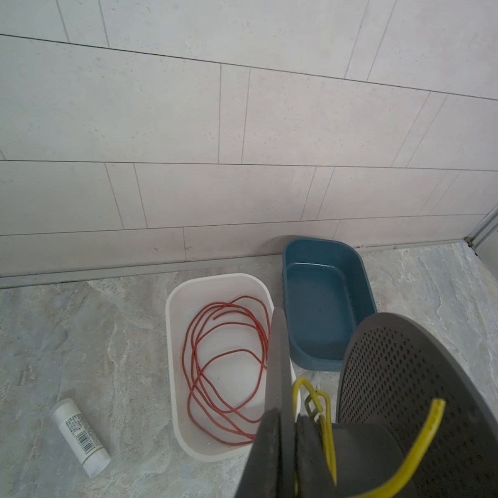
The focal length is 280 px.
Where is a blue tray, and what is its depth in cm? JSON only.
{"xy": [326, 311], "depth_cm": 54.4}
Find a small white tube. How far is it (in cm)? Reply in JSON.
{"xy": [81, 435], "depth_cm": 33.9}
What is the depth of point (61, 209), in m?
0.427
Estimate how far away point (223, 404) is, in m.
0.408
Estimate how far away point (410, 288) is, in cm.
62.9
